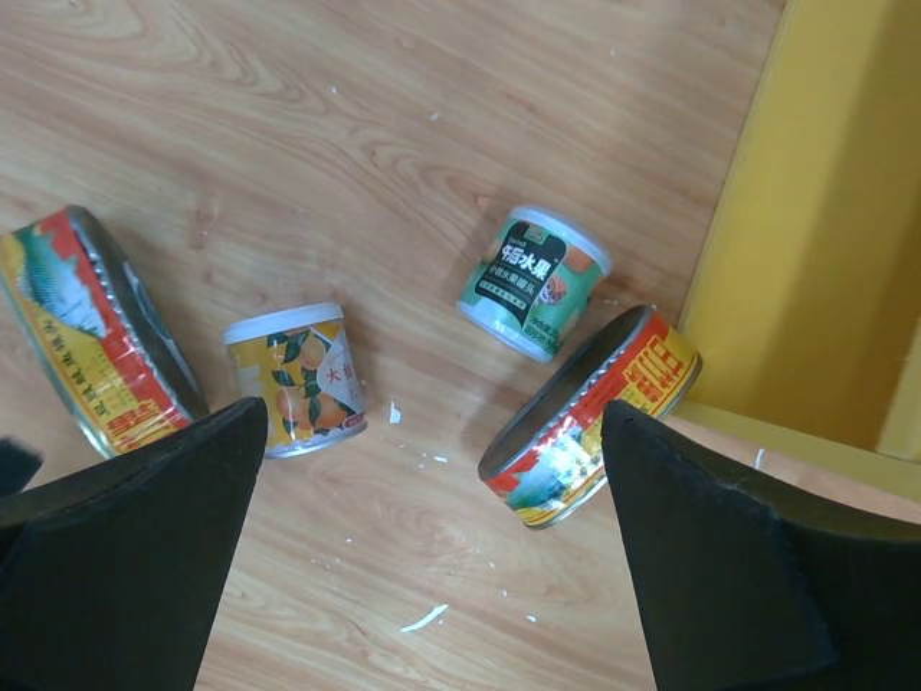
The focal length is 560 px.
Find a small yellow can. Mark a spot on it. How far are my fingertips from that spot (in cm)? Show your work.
Where the fingertips would meet: pixel (432, 415), depth ≈ 14.9 cm
Small yellow can: pixel (292, 359), depth ≈ 29.1 cm
Ahead = object depth − fingertip depth = 29.1 − 14.9 = 14.2 cm
Right of the fingertips ≈ -7.9 cm
Down from the fingertips ≈ -1.0 cm
Total distance = √(ahead² + right² + down²) = √(14.2² + (-7.9)² + (-1.0)²) = 16.3 cm
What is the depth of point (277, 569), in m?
0.357
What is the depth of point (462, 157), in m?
0.359
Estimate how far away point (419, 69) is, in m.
0.354
